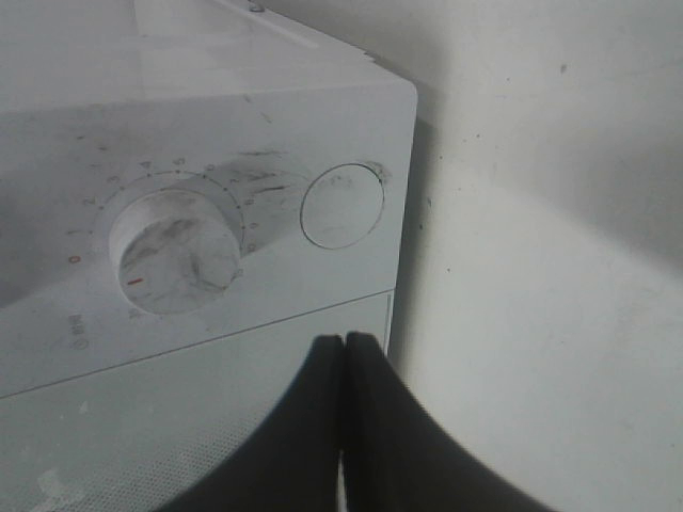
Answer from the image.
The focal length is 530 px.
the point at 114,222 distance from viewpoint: 16.2 cm
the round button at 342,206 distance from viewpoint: 20.0 cm
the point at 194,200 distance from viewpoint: 16.4 cm
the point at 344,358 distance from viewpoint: 10.3 cm
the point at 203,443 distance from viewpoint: 22.7 cm
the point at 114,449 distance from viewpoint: 20.6 cm
